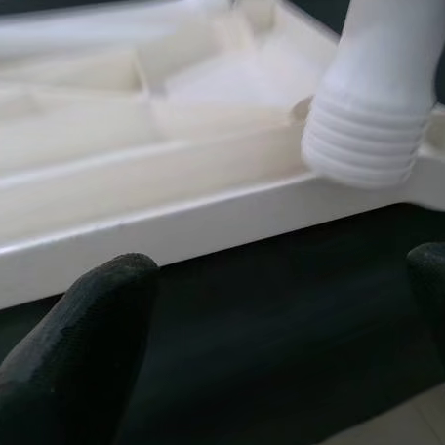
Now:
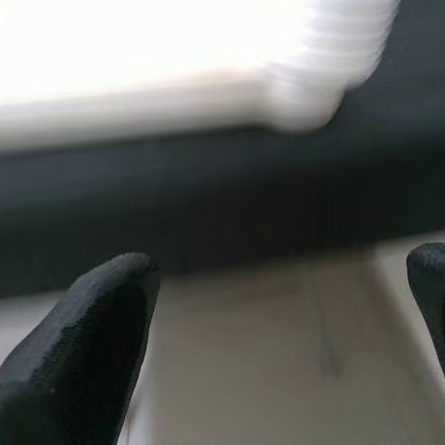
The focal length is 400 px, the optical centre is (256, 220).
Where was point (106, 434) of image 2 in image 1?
on the gripper
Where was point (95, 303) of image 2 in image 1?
on the gripper
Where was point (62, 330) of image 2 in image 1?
on the gripper
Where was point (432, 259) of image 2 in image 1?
on the gripper
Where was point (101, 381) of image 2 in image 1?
on the gripper
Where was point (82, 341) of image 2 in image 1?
on the gripper
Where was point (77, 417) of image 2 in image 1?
on the gripper
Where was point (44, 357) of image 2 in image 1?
on the gripper
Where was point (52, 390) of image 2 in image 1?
on the gripper
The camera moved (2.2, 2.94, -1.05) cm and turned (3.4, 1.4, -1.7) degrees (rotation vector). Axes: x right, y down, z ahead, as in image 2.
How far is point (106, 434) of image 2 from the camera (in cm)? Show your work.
Same point in image 1: it moves with the camera, so can't triangulate
Depth by eye ≈ 6.7 cm
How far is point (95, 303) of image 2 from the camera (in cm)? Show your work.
Same point in image 1: it moves with the camera, so can't triangulate
Depth by eye ≈ 7.0 cm
